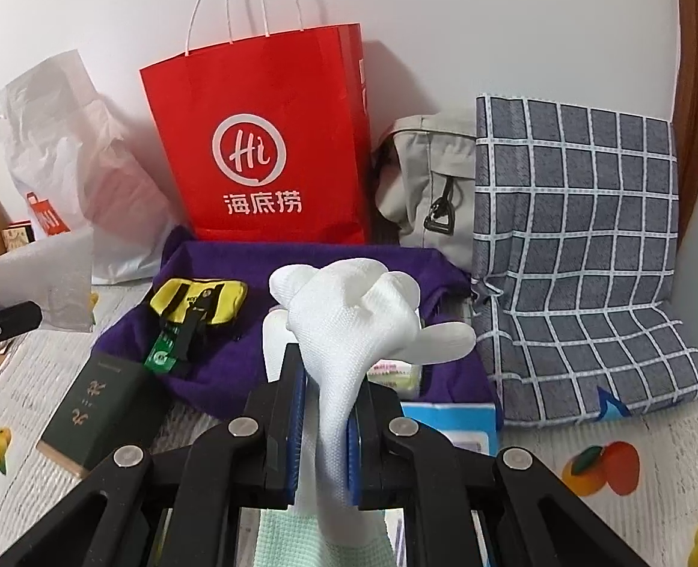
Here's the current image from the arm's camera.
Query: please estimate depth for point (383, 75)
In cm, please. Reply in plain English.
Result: In camera coordinates, point (383, 75) has a depth of 41.0 cm.
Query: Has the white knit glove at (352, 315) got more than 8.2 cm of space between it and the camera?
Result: yep
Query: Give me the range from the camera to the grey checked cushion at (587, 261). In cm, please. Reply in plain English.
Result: From the lens, the grey checked cushion at (587, 261) is about 33.0 cm away.
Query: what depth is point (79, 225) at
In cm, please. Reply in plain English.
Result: The depth of point (79, 225) is 35.8 cm.
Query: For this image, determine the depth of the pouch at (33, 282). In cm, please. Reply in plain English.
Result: The camera depth at the pouch at (33, 282) is 17.5 cm.
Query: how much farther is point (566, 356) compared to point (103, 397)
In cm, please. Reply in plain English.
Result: The depth gap between point (103, 397) and the farther point (566, 356) is 4.6 cm.
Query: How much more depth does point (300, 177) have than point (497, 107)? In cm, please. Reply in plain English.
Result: Relative to point (497, 107), point (300, 177) is further back by 10.1 cm.
